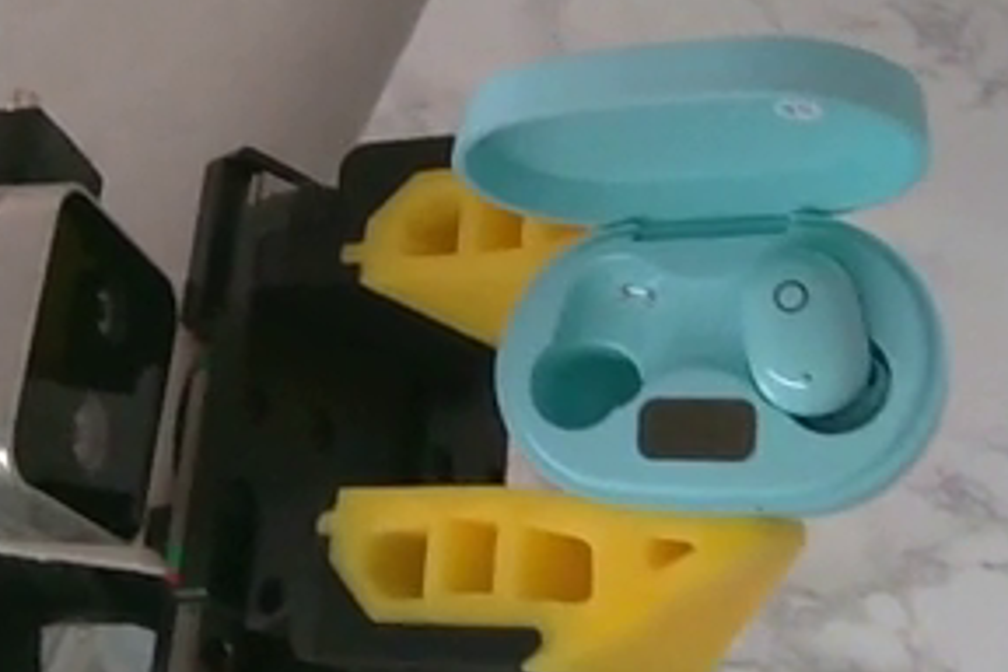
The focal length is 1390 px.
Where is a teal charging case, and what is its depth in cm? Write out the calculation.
Position in the image: (708, 152)
Edges: (683, 42), (722, 513)
Span in the image = √((722 - 683)² + (513 - 42)²) = 473 px
Actual span ≈ 6.0 cm
Distance from the camera = focal length × actual span / span in the image = 1390 × 6.0 / 473 = 17.6 cm
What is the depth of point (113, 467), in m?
0.190
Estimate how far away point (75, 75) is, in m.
0.751
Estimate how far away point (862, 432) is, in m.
0.168
